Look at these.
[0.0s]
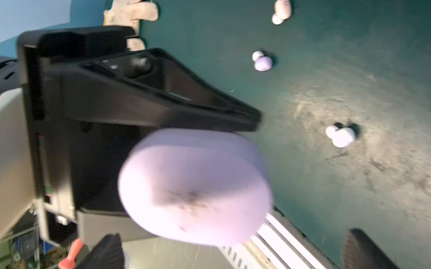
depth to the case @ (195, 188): 10.6 centimetres
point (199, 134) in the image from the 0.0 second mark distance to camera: 10.7 centimetres
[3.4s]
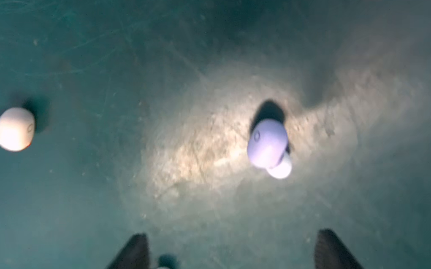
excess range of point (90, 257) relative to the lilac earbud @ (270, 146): 8.8 centimetres
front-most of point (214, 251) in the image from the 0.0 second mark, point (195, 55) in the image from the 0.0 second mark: point (195, 55) in the image from the 0.0 second mark
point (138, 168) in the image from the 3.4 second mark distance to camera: 16.0 centimetres
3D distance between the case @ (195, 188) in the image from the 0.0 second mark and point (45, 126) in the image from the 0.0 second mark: 7.1 centimetres
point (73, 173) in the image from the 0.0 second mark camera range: 13.0 centimetres
